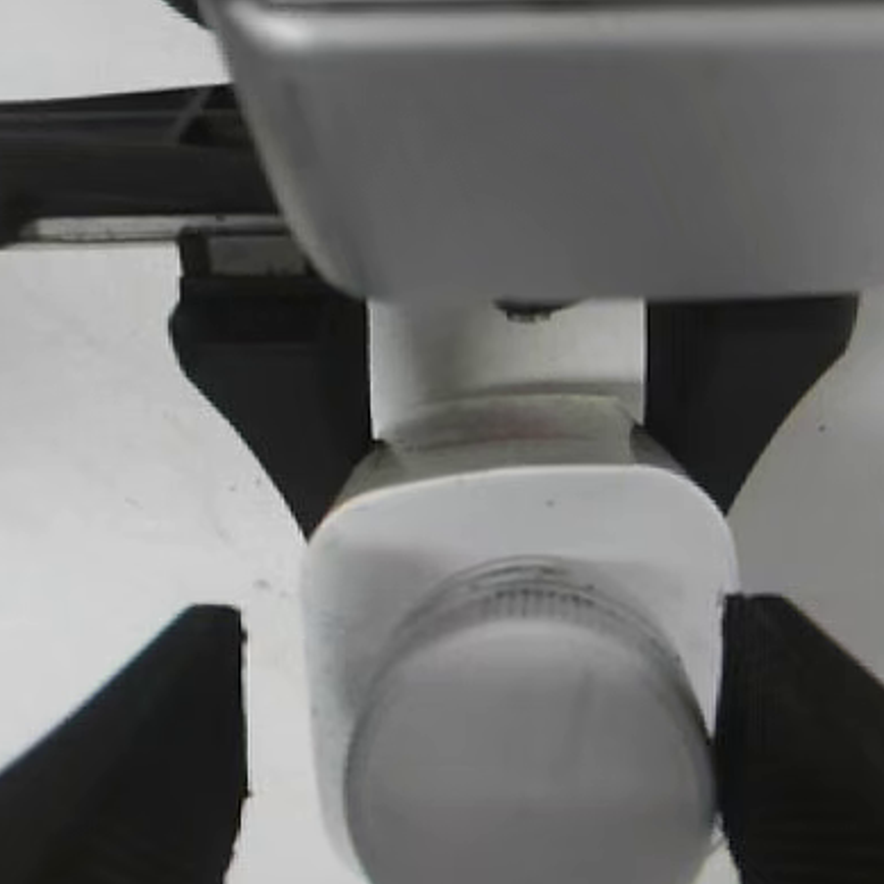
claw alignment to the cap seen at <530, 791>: Right by 0.5 cm, then down by 0.5 cm.
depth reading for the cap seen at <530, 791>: 11.3 cm.
